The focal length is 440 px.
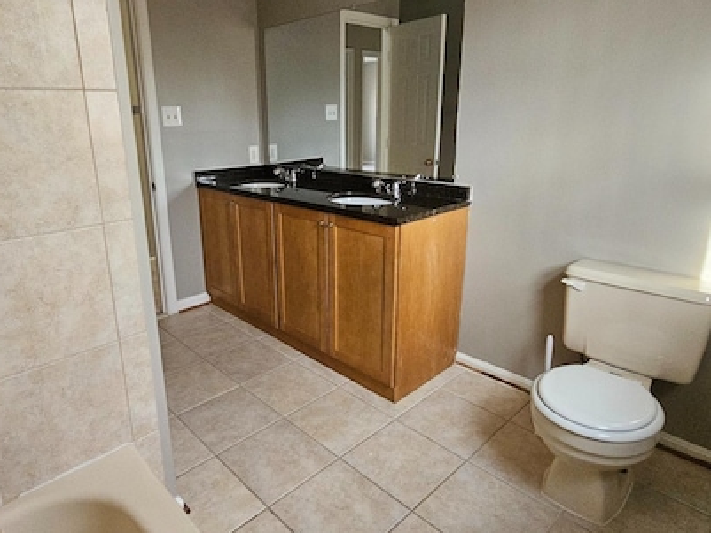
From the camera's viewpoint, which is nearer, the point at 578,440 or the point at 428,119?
the point at 578,440

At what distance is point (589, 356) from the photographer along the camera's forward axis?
1.86m

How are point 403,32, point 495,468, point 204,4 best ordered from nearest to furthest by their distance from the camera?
1. point 495,468
2. point 403,32
3. point 204,4

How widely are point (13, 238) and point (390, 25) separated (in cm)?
203

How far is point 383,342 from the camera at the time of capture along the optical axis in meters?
2.06

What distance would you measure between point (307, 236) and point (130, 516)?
1464 mm

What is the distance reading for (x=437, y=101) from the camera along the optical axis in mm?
2163

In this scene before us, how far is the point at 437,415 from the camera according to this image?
2.09 meters

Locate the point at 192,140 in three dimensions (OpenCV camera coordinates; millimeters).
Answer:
(-1086, -840, 2769)

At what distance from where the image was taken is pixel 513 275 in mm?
2154

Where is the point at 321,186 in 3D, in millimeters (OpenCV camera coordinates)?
(-234, -531, 2820)

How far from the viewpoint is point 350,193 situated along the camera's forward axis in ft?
8.35

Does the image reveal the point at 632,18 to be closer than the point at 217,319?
Yes

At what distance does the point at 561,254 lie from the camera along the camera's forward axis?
199 centimetres

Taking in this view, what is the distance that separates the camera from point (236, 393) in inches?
85.9

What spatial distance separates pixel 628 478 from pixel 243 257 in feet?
6.79

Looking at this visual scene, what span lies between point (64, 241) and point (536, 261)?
184 cm

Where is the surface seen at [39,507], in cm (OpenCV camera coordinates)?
(-70, 53, 97)

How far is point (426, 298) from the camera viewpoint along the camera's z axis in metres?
2.11

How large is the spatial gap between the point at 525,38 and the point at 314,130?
1.37 metres

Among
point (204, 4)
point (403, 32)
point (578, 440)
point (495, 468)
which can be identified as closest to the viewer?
point (578, 440)

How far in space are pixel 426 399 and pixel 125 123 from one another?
1.77 metres
